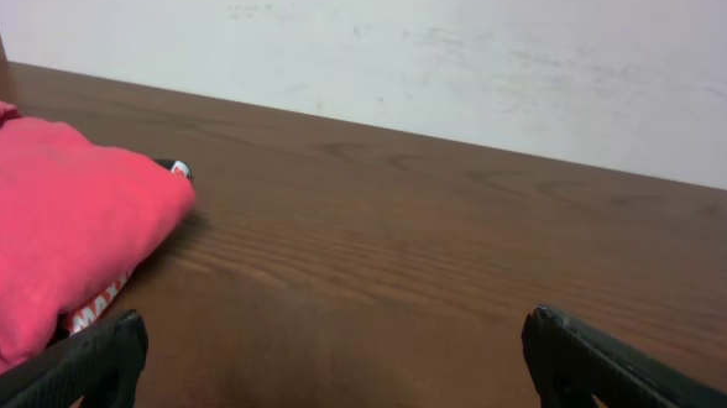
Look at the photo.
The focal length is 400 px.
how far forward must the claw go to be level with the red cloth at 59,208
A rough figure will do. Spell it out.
One hundred forty-seven millimetres.
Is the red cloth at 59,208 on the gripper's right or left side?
Left.
